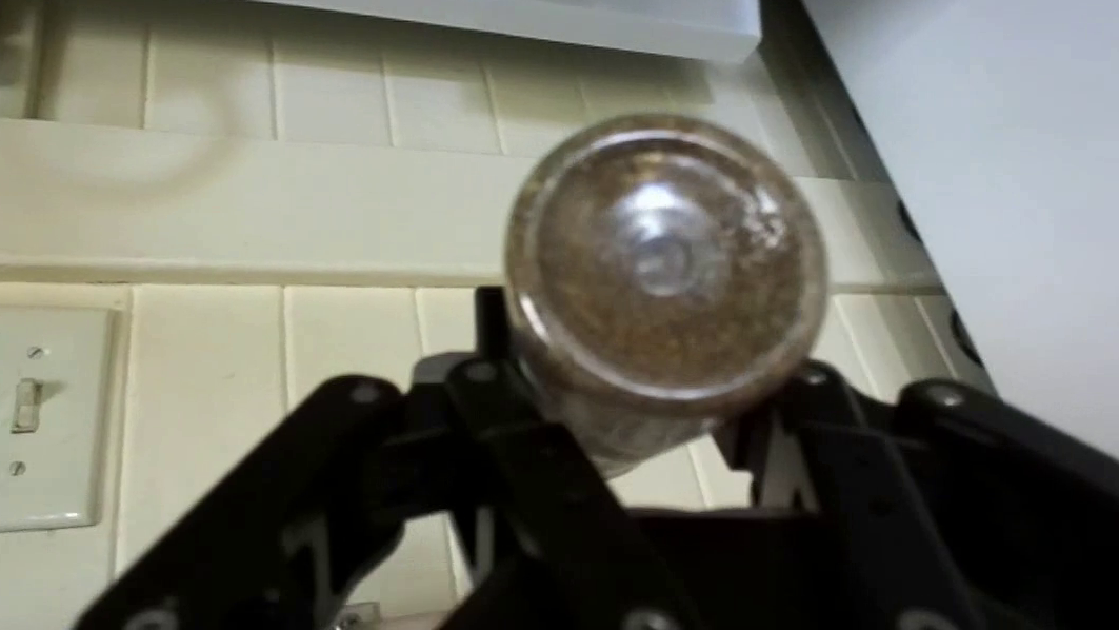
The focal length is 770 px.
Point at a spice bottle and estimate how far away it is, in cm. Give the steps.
Pixel: (668, 261)
Edges: (514, 344), (807, 204)
Span in pixels = √((807 − 514)² + (344 − 204)²) = 325 px
Real span ≈ 5.0 cm
Distance = focal length × real span ÷ span in pixels = 770 × 5.0 ÷ 325 = 11.8 cm
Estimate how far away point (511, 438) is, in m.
0.10
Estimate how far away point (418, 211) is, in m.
0.51
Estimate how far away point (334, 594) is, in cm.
10.6
